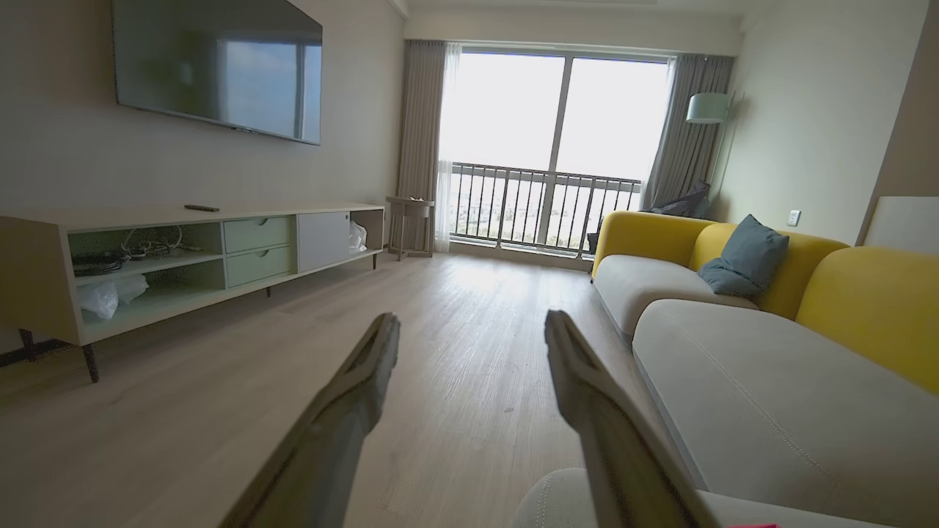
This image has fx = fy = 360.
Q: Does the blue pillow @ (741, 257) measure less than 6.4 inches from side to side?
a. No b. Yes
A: a.
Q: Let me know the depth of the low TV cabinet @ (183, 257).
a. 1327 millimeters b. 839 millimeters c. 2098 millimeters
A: a.
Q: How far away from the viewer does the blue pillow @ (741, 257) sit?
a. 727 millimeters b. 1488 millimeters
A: b.
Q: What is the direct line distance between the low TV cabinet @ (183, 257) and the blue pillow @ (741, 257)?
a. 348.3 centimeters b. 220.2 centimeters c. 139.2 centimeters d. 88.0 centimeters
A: b.
